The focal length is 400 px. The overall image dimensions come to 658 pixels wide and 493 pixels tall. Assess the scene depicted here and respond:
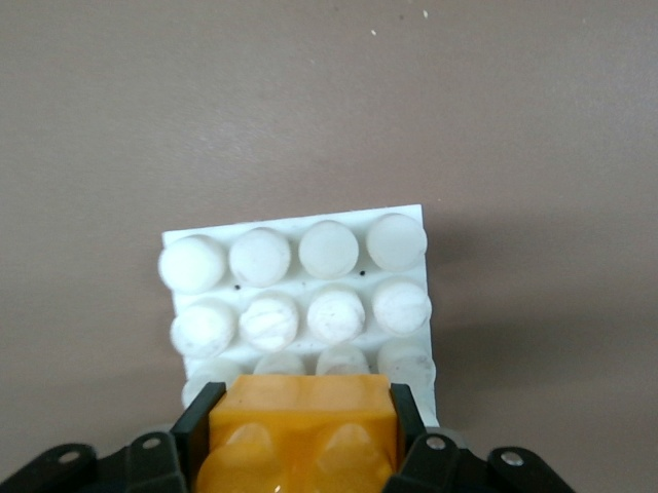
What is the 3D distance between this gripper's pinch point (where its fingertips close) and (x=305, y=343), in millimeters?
39

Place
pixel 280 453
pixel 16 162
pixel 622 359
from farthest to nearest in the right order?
pixel 622 359, pixel 16 162, pixel 280 453

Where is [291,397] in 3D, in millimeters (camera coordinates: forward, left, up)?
(141, 14, -52)

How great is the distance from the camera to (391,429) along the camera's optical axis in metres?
0.128

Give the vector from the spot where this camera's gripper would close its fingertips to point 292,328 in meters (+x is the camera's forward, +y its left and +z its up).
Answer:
(0.025, 0.008, 0.026)

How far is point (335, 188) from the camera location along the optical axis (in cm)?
20.1

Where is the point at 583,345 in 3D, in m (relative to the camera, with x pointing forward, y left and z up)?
(0.219, -0.139, -0.053)

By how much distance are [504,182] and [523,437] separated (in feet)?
0.475

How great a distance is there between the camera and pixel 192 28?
0.614 feet

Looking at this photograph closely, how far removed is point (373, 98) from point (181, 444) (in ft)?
0.548

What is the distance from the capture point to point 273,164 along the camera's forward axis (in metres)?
0.198

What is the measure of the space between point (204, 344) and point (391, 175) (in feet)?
0.403

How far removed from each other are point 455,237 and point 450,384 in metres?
0.082

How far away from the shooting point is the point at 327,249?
0.185 meters

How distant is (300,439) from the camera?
0.126 metres

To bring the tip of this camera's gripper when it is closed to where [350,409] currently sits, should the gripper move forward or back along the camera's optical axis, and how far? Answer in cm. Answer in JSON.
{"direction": "back", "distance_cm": 3.2}

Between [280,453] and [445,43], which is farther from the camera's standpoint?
[445,43]

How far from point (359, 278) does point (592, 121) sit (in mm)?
143

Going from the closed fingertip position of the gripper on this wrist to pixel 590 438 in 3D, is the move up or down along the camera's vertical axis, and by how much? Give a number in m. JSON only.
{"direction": "down", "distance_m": 0.046}

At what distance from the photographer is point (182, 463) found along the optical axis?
0.117 m

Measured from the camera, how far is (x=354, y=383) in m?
0.153

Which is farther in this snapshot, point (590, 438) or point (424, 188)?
point (590, 438)

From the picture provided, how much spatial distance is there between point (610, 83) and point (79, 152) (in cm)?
26.6

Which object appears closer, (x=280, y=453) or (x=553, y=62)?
(x=280, y=453)

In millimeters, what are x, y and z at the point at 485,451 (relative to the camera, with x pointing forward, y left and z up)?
(226, -88, -115)

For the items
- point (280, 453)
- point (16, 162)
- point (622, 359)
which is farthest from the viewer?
point (622, 359)

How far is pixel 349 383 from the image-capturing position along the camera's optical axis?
6.02 inches
